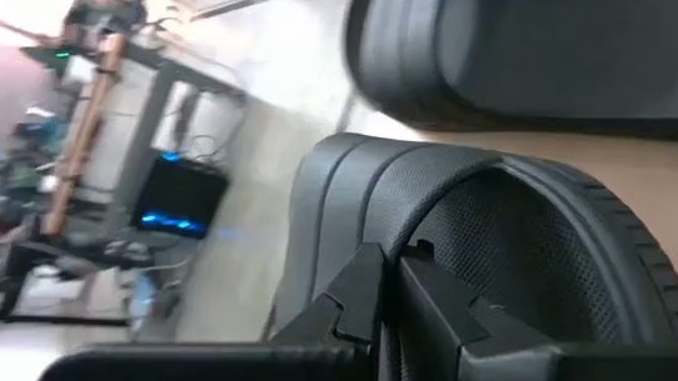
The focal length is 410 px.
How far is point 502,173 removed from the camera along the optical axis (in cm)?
10.6

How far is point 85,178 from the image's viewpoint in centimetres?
237.2

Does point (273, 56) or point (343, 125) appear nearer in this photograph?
point (343, 125)

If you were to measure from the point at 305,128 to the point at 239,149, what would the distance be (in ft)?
2.550

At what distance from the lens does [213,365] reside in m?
0.035

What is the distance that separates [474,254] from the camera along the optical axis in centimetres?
11.2

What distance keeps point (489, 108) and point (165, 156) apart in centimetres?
256.7

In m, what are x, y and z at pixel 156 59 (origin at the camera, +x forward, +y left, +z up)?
(2.493, 1.098, 0.794)

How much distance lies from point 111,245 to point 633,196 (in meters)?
2.752

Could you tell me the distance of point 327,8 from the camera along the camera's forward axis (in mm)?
2409

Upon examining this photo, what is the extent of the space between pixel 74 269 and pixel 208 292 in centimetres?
77.5

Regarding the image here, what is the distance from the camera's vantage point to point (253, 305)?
2.225m

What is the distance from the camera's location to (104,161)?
2406mm

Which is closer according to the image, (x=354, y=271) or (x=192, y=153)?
(x=354, y=271)

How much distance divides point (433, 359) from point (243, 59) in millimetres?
3132

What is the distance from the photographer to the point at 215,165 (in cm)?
271.5

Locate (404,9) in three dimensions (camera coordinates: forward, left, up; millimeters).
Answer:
(180, -29, 81)

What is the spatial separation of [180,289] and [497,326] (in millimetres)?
3039

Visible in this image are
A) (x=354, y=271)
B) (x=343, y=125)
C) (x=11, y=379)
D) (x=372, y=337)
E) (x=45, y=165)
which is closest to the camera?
(x=372, y=337)

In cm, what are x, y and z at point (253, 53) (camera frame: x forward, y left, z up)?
(290.7, 60.5, 97.6)

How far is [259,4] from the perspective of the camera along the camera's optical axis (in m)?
2.918

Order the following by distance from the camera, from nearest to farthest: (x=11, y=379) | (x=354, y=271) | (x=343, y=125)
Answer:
(x=354, y=271), (x=343, y=125), (x=11, y=379)

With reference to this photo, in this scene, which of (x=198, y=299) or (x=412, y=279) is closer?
(x=412, y=279)
